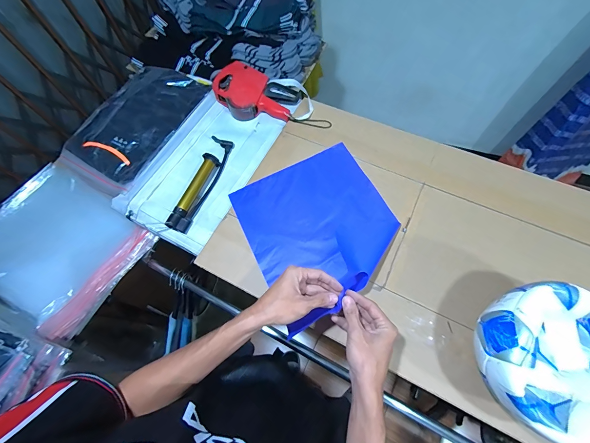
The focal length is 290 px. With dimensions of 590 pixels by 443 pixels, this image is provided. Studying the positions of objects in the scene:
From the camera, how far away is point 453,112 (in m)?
1.649

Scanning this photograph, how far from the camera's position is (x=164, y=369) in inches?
16.16

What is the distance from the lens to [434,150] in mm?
666

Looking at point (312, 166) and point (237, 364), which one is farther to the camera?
point (312, 166)

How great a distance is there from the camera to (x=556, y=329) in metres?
0.442

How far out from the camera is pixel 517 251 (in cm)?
58.2

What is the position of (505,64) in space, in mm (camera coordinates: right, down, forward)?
(1032, -772, 1412)

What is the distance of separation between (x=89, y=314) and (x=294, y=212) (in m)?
0.526

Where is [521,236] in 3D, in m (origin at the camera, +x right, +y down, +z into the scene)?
(0.460, 0.030, 0.583)

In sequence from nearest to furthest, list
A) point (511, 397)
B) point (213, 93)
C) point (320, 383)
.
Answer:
point (511, 397), point (213, 93), point (320, 383)

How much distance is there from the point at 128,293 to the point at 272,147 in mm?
1195

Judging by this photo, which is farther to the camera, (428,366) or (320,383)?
(320,383)

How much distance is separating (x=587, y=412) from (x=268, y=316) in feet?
1.458

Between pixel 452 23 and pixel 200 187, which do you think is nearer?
pixel 200 187

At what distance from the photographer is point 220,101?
0.777m

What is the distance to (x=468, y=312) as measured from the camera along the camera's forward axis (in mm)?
521

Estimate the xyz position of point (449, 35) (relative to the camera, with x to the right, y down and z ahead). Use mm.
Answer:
(767, -924, 1429)

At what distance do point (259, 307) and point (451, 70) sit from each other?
5.527 feet

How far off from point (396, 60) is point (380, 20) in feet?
0.739

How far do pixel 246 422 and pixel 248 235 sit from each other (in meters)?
0.332

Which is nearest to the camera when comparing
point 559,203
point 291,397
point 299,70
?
point 291,397

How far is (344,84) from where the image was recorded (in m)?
1.718

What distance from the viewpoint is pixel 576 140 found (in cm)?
129.2
